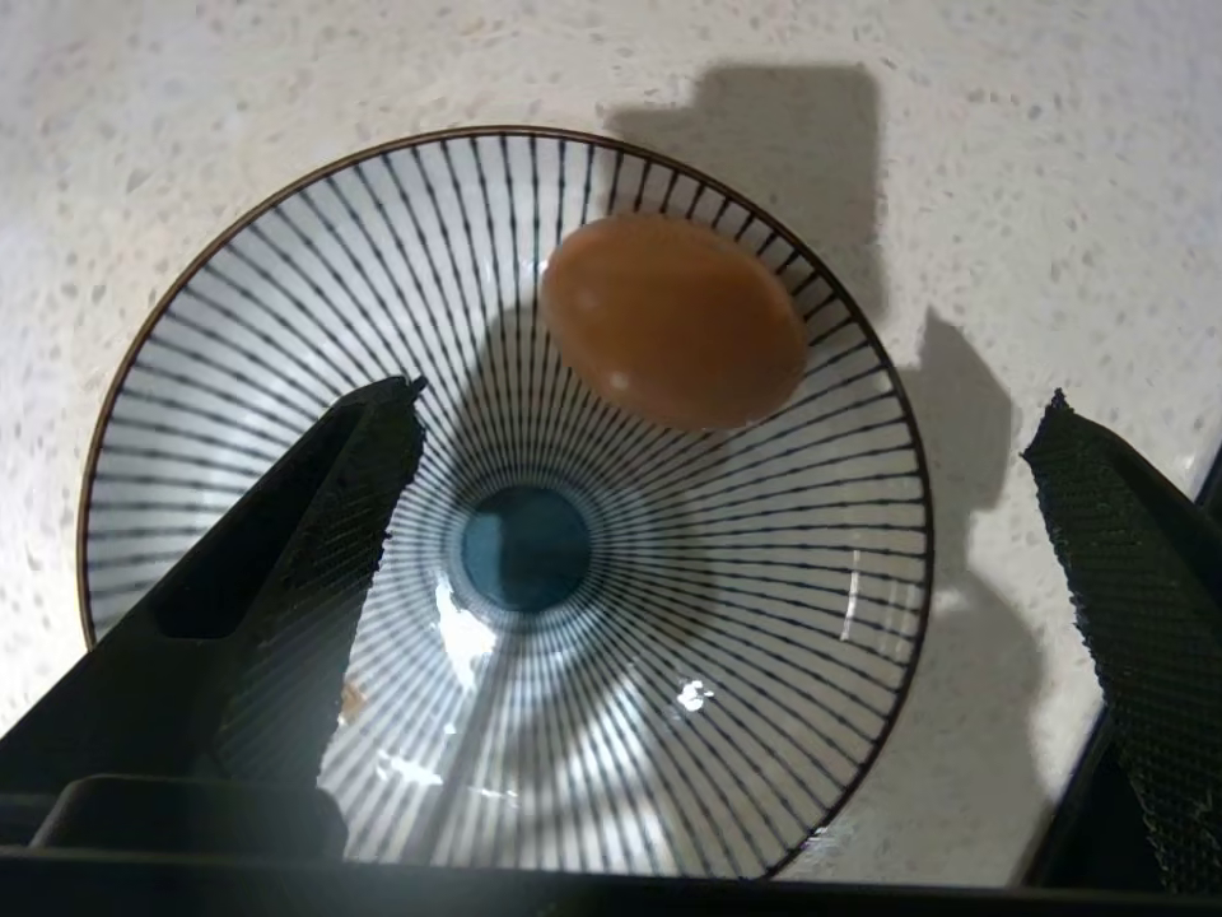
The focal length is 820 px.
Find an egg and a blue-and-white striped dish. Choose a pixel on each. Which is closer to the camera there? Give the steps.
Egg: pixel (675, 326), depth: about 16.8 cm
Blue-and-white striped dish: pixel (635, 692), depth: about 19.8 cm
Compare the depths: 16.8 < 19.8
Answer: egg
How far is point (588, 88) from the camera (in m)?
0.21
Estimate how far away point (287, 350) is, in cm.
18.3
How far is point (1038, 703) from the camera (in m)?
0.22
